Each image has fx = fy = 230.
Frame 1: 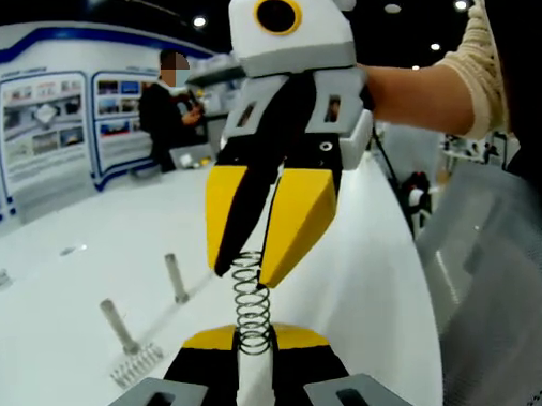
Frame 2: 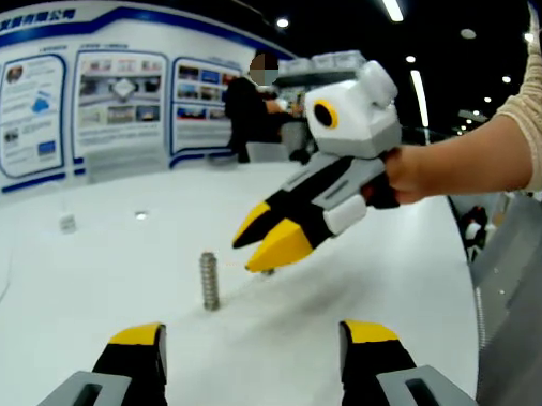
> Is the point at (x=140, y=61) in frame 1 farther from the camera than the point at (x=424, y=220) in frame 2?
yes
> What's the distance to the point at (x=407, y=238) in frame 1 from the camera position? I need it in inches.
13.6 inches
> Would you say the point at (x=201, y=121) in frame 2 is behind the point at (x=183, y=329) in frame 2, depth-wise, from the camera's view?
yes
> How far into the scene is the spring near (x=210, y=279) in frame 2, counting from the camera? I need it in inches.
7.3 inches
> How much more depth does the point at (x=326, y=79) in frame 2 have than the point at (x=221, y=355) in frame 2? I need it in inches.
90.3 inches
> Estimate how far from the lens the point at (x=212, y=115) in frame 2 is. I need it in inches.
95.2 inches
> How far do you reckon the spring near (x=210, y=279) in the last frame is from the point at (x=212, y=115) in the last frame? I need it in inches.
100.5 inches
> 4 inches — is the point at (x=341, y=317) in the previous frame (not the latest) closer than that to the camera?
no
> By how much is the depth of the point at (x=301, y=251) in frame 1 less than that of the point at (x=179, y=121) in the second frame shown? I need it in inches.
80.7 inches
